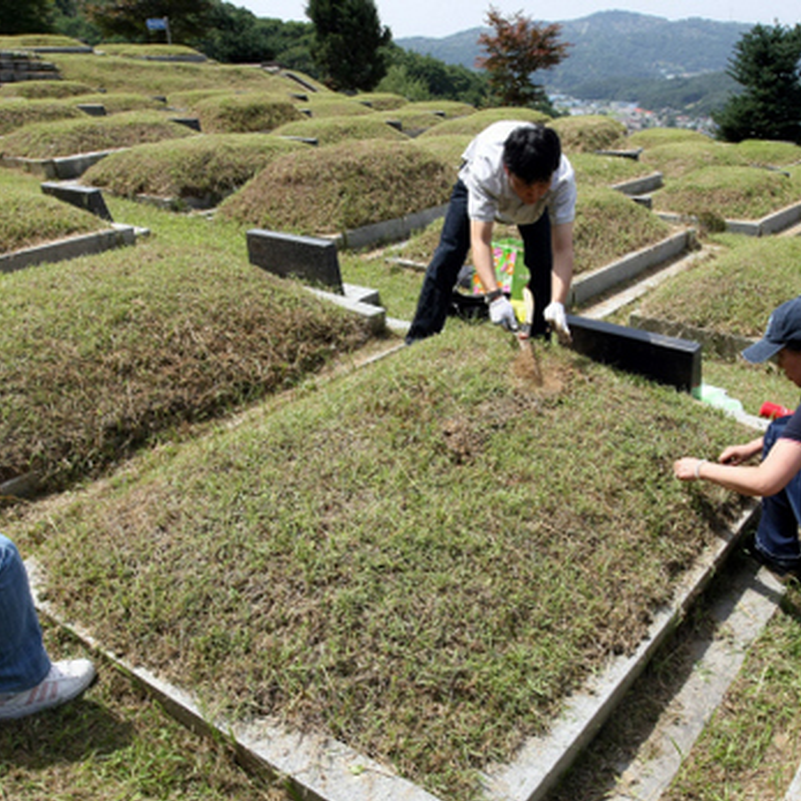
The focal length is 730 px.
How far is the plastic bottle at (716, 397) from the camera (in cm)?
428.1
